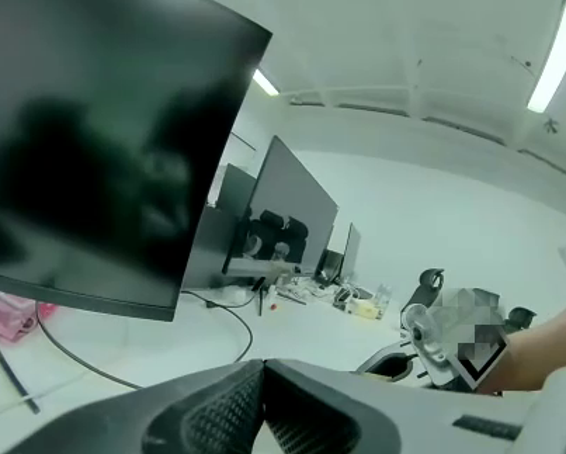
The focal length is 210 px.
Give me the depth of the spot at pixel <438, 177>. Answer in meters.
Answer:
2.657m
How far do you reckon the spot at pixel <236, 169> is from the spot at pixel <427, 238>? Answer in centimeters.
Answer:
269.9cm
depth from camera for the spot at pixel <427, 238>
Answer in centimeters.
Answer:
256.1cm
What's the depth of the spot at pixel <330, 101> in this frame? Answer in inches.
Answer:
145.1in
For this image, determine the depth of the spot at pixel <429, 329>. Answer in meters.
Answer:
0.216m
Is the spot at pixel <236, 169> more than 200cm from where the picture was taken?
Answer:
No
